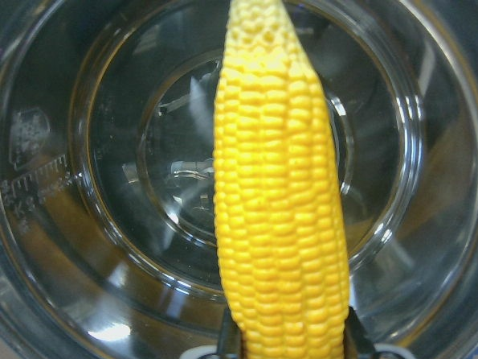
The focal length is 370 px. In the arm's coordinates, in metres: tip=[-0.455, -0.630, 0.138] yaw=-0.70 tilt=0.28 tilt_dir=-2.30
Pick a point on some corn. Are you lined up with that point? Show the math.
Corn: pixel (283, 255)
Where the gripper would land: (287, 328)
Error right in the picture ≈ -0.004 m
Error up in the picture ≈ 0.048 m
Picture right, in the arm's axes = (cos(yaw), sin(yaw)) = (cos(-0.70), sin(-0.70)) = (0.765, -0.644)
Picture up, in the arm's axes = (-sin(yaw), cos(yaw)) = (0.644, 0.765)
Move = error right · picture right + error up · picture up = -0.004 · (0.765, -0.644) + 0.048 · (0.644, 0.765) = (0.028, 0.039) m
New position = tip + move = (-0.455, -0.630) + (0.028, 0.039) = (-0.427, -0.591) m
Distance to move = √(0.028² + 0.039²) = 0.048 m
Lined up (within 0.02 m)? 0.048 ≥ 0.02, so no
